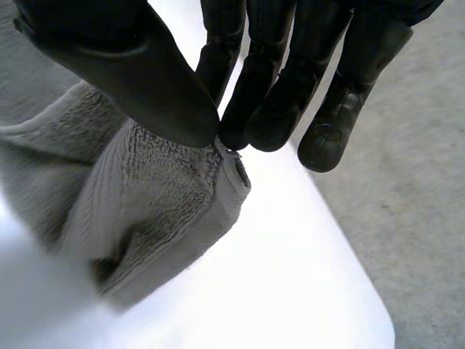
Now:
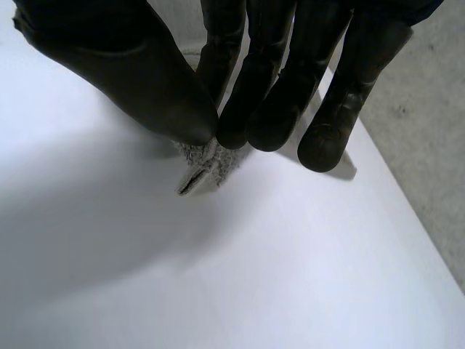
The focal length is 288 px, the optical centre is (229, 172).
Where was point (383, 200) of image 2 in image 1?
[304, 215]
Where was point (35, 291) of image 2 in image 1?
out of view
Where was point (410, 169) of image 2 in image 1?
[330, 183]
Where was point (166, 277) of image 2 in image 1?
[65, 325]
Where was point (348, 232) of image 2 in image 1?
[259, 253]
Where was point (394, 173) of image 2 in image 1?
[318, 187]
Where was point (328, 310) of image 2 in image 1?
[229, 329]
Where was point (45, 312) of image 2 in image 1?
out of view
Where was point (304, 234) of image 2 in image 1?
[211, 263]
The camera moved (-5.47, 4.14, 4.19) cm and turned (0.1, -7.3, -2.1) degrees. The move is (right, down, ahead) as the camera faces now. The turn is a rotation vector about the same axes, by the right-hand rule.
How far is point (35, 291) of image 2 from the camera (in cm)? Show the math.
In image 1: out of view, so can't triangulate
Depth by eye ≈ 13.3 cm
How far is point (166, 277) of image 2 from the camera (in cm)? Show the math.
In image 1: (65, 325)
Lens distortion: small
Without the rotation = (65, 325) rotated by (-0.1, 7.3, 2.1) degrees = (105, 311)
Parallax in x = 105 - 166 = -61 px
Pixels from centre = 105 - 229 = -124 px
Depth = (focal length × move right - pixels from centre × move ahead) / parallax = (288 × (-5.47) - (-124) × 4.19) / (-61) = (-1575.36 - (-519.56)) / (-61) = -1055.8 / (-61) = 17.3 cm
